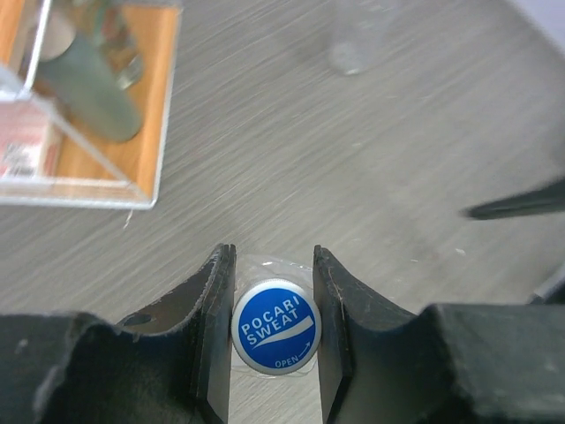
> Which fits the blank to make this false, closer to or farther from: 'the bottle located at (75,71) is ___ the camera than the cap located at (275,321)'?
closer to
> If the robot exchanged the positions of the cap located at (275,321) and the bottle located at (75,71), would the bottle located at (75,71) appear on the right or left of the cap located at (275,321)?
right
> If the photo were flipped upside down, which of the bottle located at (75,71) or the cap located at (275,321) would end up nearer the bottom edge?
the bottle
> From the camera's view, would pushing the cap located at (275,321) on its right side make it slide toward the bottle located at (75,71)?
yes
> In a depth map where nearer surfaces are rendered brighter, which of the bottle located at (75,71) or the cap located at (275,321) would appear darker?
the bottle
